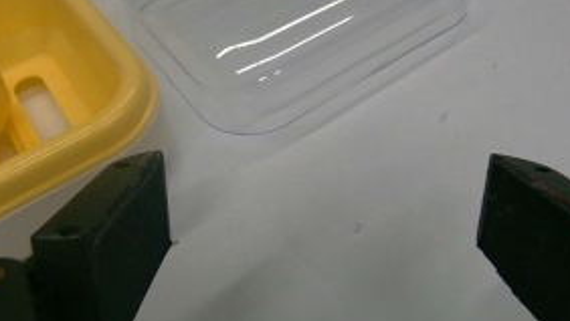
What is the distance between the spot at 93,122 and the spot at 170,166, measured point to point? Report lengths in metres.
0.039

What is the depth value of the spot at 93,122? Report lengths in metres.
0.106

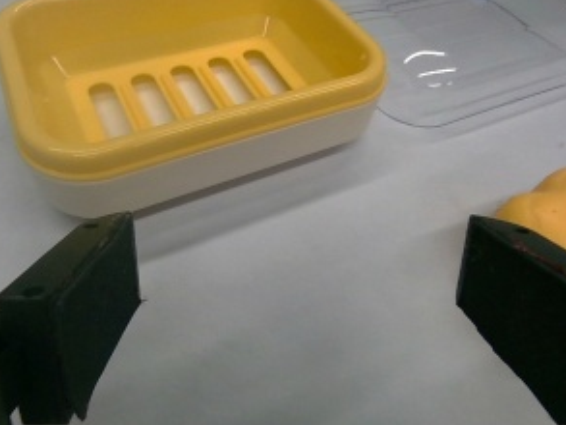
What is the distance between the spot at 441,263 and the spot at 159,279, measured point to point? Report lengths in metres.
0.096

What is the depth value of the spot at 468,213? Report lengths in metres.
0.165

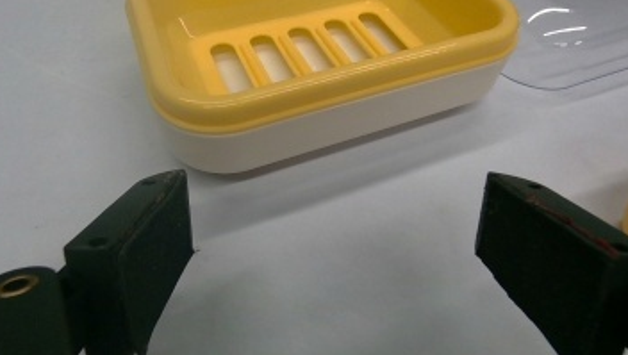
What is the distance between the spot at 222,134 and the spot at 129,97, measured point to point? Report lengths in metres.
0.071

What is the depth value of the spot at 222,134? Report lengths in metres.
0.108

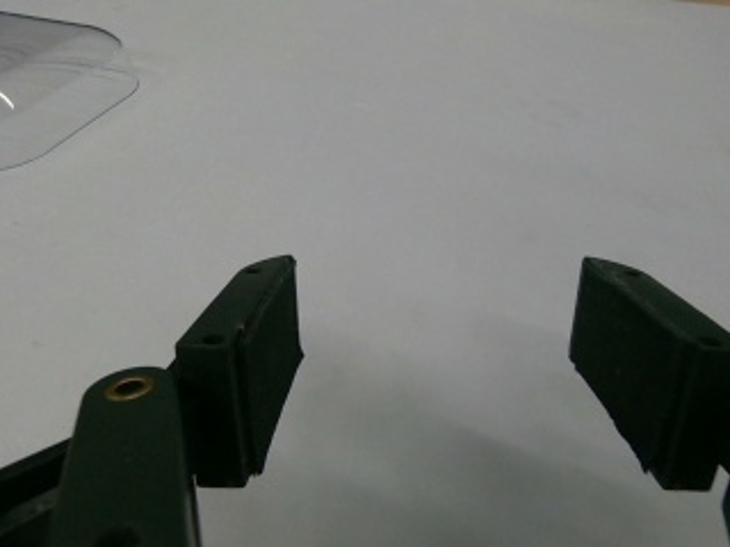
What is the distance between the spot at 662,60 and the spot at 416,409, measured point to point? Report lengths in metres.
0.245

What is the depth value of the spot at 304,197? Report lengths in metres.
0.190

